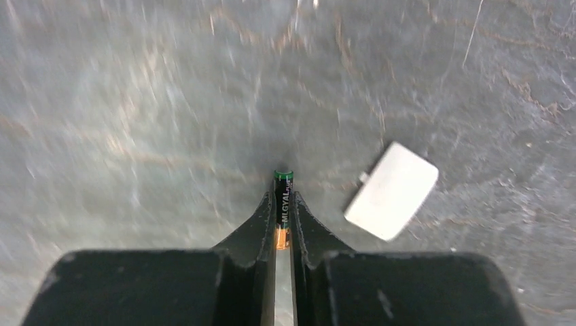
1. Of the white rounded-rectangle lid and the point at column 464, row 305, which lies nearer to the camera? Use a full sentence. If it isn't there, say 'NOT_FOUND'.
In the depth comparison of the white rounded-rectangle lid and the point at column 464, row 305, the closer one is the point at column 464, row 305.
2. What depth would a depth sensor at the camera report for the slim dark battery (cm)? Use a full sentence. If it isn't there, say 'NOT_FOUND'.
The range from the camera to the slim dark battery is 13.6 cm.
